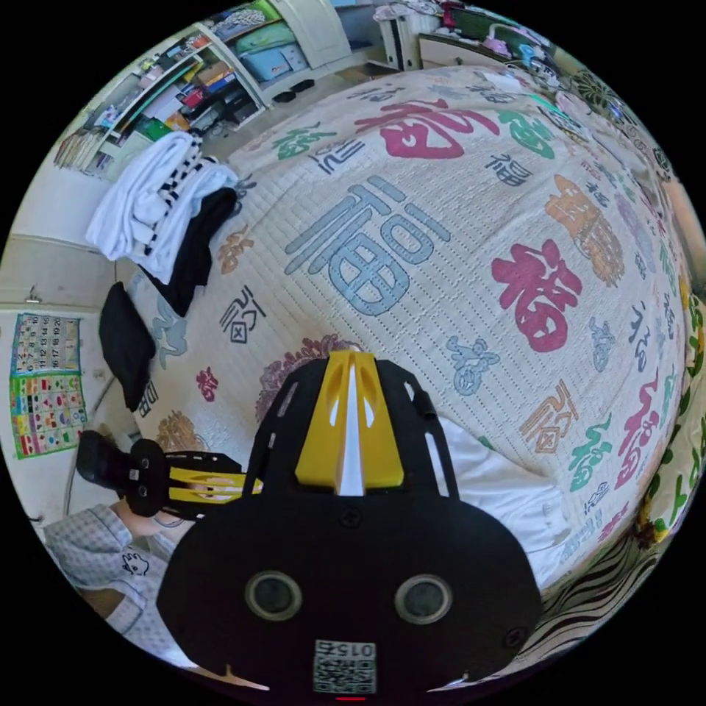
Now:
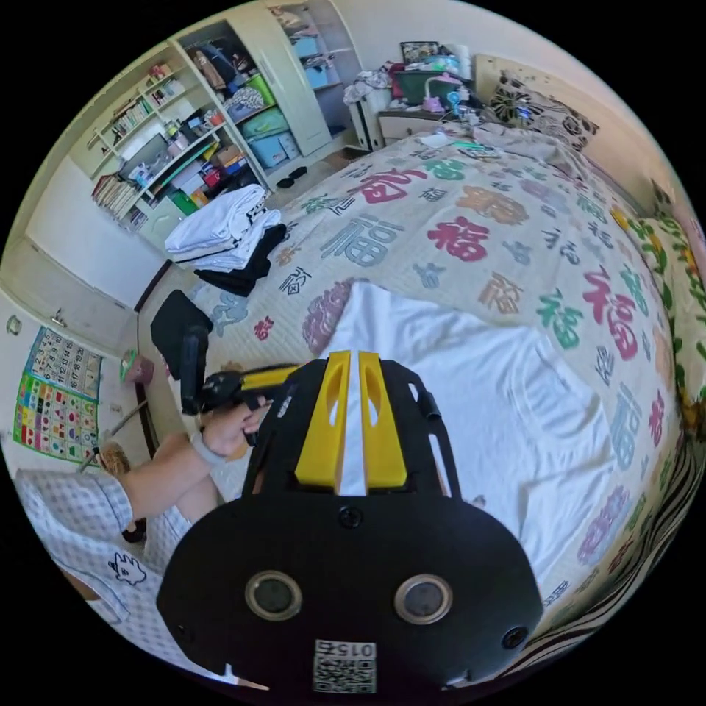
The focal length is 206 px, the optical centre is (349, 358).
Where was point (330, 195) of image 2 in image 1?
[325, 125]
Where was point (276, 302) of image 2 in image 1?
[217, 348]
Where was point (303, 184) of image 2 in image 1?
[305, 100]
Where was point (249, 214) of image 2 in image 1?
[170, 184]
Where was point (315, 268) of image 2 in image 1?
[272, 298]
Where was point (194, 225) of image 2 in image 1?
[102, 216]
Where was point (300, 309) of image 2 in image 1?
[250, 377]
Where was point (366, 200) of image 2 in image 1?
[387, 149]
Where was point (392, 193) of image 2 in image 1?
[437, 144]
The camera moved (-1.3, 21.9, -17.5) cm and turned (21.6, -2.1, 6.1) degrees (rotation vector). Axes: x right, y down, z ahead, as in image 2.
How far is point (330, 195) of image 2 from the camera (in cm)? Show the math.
In image 1: (325, 125)
Lens distortion: too large to triangulate
Depth ≈ 49.4 cm
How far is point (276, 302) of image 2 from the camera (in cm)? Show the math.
In image 1: (217, 348)
Lens distortion: too large to triangulate
Depth ≈ 42.1 cm
